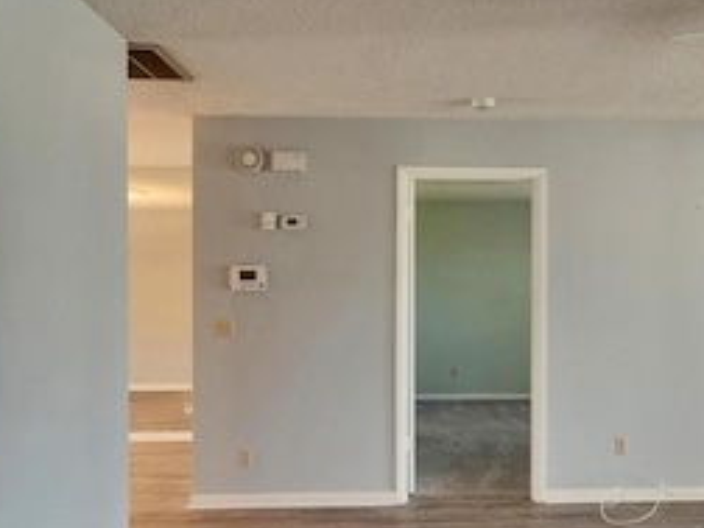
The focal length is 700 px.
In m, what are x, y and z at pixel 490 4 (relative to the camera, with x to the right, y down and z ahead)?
(0.53, -0.96, 2.59)

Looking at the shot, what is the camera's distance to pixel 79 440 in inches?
108

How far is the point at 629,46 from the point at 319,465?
9.87 ft

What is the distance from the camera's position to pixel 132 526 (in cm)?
422

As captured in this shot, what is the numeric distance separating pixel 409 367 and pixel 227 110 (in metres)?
1.91

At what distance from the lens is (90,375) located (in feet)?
9.30

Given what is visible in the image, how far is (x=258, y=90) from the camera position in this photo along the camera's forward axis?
12.9 feet

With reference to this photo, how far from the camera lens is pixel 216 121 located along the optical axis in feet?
15.0

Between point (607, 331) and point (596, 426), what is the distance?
0.62 m

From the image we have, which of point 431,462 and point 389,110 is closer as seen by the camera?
point 389,110

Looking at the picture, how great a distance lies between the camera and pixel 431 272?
8777 millimetres

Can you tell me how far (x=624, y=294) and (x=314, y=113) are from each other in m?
2.29

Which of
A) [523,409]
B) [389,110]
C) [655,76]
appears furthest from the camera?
[523,409]

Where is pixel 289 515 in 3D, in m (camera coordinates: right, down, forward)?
(-0.34, 1.53, 4.28)

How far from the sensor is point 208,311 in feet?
15.0

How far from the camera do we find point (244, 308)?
14.9 feet

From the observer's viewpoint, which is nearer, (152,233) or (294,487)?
(294,487)

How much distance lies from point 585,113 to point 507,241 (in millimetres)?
4596

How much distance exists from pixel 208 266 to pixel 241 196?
49 centimetres

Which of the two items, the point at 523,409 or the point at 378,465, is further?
the point at 523,409

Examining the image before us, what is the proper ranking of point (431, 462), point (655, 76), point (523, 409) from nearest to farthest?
point (655, 76) < point (431, 462) < point (523, 409)

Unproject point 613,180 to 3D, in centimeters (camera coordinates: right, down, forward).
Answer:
(173, -55, 442)

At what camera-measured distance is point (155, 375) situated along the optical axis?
8.98 metres
